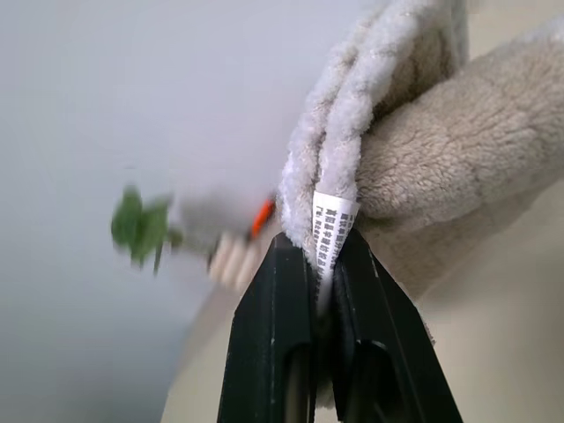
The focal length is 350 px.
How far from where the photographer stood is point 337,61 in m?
0.083

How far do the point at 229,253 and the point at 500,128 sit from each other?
0.603 metres

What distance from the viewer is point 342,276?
67 millimetres

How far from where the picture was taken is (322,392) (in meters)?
0.070

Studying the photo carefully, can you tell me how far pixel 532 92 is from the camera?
74 millimetres

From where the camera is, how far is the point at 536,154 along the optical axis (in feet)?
0.244

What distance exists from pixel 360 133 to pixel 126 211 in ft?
1.887

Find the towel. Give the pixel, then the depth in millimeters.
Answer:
[424,175], 79 millimeters

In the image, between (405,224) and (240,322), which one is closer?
(240,322)

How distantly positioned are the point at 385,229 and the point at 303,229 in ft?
0.092

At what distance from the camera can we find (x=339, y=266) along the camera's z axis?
70 mm

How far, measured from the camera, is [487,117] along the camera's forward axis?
0.077 m

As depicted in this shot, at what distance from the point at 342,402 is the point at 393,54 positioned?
7.1 centimetres

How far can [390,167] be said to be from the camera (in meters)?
0.082

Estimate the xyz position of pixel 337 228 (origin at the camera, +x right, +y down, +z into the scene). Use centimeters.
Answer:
(1.2, 0.4, 7.1)

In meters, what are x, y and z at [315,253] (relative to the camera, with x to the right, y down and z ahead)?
(0.007, 0.009, 0.073)
